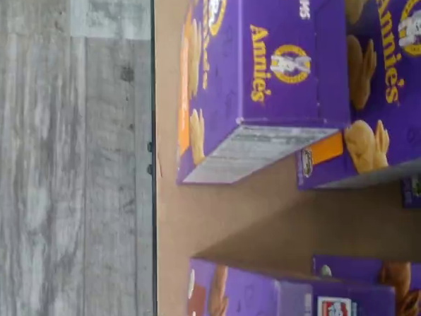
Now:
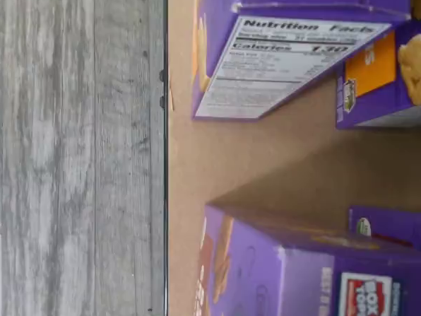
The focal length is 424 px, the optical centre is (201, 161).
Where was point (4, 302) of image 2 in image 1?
out of view
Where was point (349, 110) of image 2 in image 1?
[308, 175]
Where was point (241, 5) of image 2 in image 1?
[243, 119]
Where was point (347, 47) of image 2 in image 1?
[309, 140]
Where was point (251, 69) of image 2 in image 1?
[239, 151]
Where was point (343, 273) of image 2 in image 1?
[319, 297]
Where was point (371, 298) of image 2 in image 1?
[339, 314]
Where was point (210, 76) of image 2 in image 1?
[206, 155]
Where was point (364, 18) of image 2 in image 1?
[321, 125]
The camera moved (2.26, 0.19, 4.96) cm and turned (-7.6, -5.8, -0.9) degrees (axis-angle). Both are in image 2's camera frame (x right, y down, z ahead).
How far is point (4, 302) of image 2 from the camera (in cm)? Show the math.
Match in image 1: out of view, so can't triangulate
Depth ≈ 35.3 cm
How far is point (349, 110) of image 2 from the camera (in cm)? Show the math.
Match in image 1: (308, 175)
Lens distortion: small
Corrected for the turn = (308, 175) rotated by (7.6, 5.8, 0.9) degrees = (356, 120)
Parallax in y = 120 − 110 = 10 px
Pixels from centre = 120 − 161 = -41 px
Depth = (focal length × move down − pixels from centre × move ahead) ÷ parallax = (424 × 0.19 − (-41) × 4.96) ÷ 10 = (80.56 − (-203.36)) ÷ 10 = 283.92 ÷ 10 = 28.4 cm
